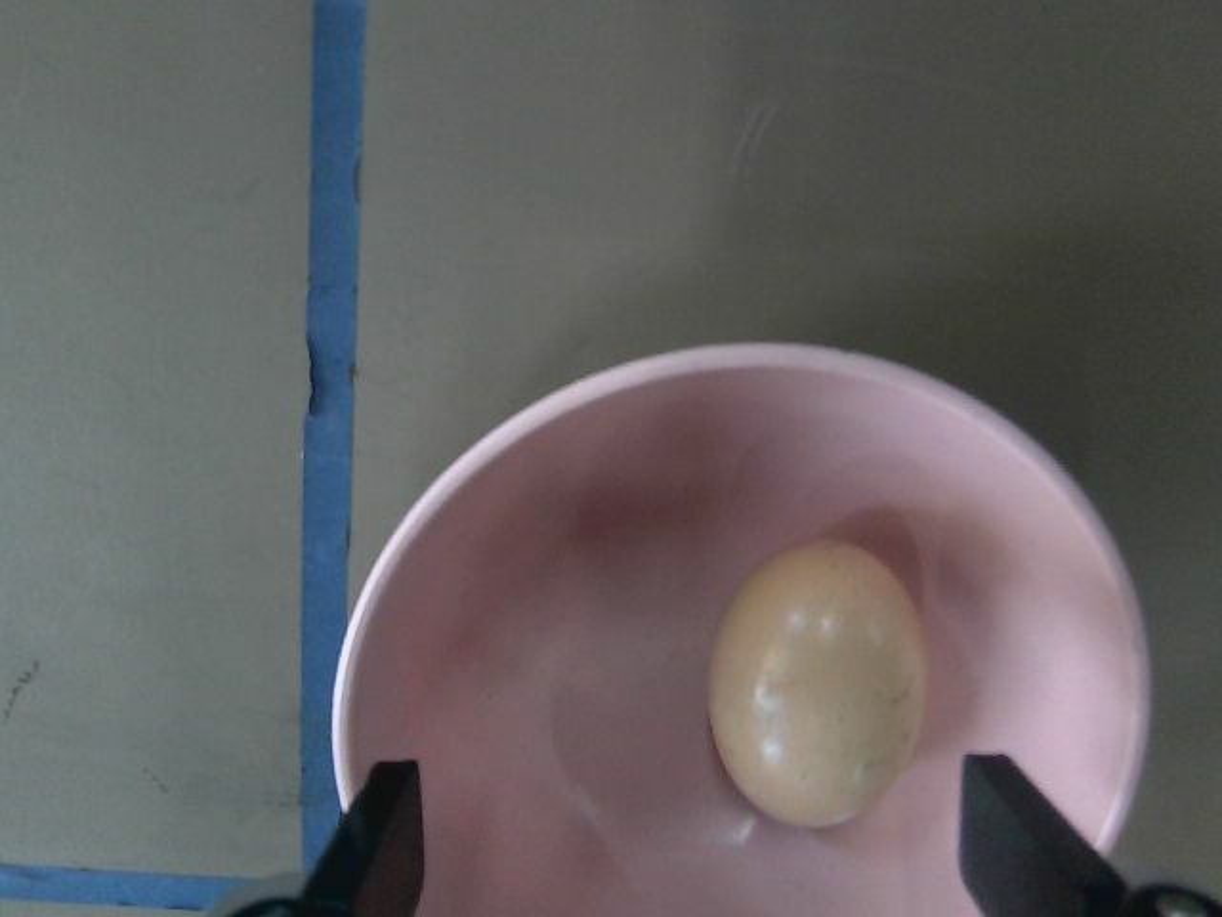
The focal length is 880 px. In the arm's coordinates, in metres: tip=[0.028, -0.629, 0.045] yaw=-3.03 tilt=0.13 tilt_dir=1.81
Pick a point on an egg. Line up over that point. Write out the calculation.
Egg: at (816, 667)
Going straight down, the gripper lands at: (668, 677)
Offset right in the picture: about 0.026 m
Offset up in the picture: about 0.015 m
Picture right, in the arm's axes = (cos(yaw), sin(yaw)) = (cos(-3.03), sin(-3.03)) = (-0.994, -0.111)
Picture up, in the arm's axes = (-sin(yaw), cos(yaw)) = (0.111, -0.994)
Move = offset right * picture right + offset up * picture up = 0.026 * (-0.994, -0.111) + 0.015 * (0.111, -0.994) = (-0.024, -0.018) m
Target = tip + move = (0.028, -0.629) + (-0.024, -0.018) = (0.004, -0.647) m
Length of the move = sqrt((-0.024)^2 + (-0.018)^2) = 0.030 m
Lined up before moving (within 0.02 m)? 0.030 >= 0.02, so no
